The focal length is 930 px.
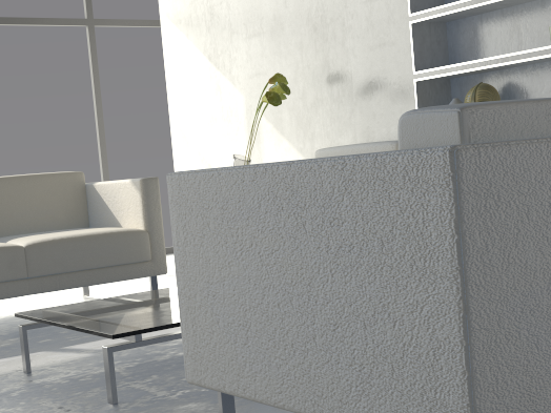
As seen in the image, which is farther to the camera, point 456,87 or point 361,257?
point 456,87

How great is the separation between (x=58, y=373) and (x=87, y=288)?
6.21 feet

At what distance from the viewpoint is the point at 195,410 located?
7.58 ft

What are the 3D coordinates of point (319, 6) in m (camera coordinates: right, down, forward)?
(0.21, -0.98, 4.62)

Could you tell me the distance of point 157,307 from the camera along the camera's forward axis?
2849 millimetres

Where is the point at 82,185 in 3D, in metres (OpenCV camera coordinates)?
(-0.95, -0.10, 4.58)

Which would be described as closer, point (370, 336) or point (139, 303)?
point (370, 336)

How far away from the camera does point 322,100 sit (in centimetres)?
467

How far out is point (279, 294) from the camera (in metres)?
1.61

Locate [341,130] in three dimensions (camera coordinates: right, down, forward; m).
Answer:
(0.32, -0.37, 4.57)

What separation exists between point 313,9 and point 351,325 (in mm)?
3401

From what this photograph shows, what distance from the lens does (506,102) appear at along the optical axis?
142 cm

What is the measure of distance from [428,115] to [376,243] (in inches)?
8.2

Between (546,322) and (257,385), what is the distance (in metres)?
0.57

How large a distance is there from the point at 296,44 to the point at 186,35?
110 cm

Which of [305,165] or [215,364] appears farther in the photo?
[215,364]

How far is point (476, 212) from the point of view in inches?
50.3

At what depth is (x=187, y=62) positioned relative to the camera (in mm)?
5681

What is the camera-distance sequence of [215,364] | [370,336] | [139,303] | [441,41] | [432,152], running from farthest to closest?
[441,41]
[139,303]
[215,364]
[370,336]
[432,152]

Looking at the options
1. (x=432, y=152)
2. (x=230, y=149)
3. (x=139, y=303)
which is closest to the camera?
(x=432, y=152)

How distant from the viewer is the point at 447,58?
4242 mm

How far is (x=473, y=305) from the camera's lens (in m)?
1.27

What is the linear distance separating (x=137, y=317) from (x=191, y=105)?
3167 mm
